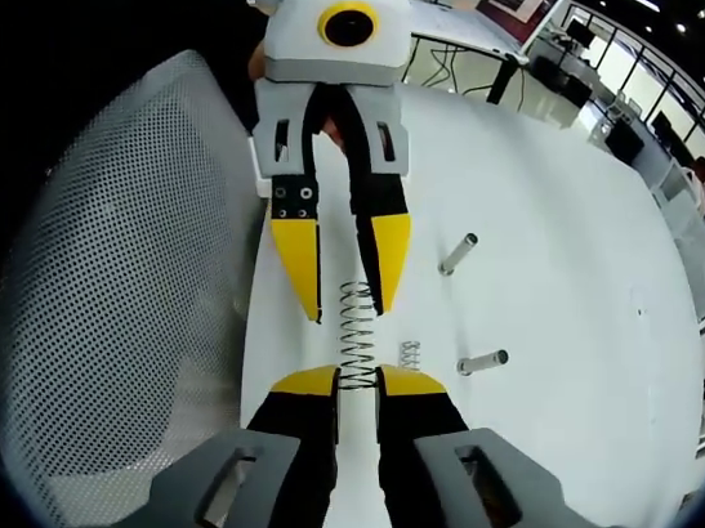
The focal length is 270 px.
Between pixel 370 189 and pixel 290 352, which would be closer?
pixel 370 189

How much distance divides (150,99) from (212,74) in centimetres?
7.5

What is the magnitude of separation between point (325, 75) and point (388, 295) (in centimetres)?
12.0

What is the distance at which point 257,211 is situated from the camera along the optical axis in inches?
11.15

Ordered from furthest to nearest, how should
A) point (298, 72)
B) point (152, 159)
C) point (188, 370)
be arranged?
point (188, 370) > point (152, 159) > point (298, 72)

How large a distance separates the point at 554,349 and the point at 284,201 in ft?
1.007

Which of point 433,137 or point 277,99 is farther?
point 433,137

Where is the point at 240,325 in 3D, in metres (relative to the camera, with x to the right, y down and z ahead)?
(-0.107, 0.060, 0.243)

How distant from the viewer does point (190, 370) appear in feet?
0.575

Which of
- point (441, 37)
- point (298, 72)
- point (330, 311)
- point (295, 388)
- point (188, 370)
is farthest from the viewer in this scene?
point (441, 37)

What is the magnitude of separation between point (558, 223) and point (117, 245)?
19.82 inches

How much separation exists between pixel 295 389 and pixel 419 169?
31.1 centimetres

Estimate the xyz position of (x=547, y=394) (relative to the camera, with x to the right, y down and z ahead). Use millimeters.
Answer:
(203, 140, 207)

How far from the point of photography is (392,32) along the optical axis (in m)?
0.094

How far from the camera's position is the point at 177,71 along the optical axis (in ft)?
0.477

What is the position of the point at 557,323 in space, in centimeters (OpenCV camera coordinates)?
(23.8, 7.3, 24.7)

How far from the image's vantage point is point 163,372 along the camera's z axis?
5.92 inches

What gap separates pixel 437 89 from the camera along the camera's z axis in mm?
461

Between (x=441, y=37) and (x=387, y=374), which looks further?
(x=441, y=37)

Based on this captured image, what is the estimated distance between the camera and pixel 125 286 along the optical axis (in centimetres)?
13.0

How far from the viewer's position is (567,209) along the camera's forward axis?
0.344 m

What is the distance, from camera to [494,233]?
29.4cm

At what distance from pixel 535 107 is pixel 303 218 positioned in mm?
3955
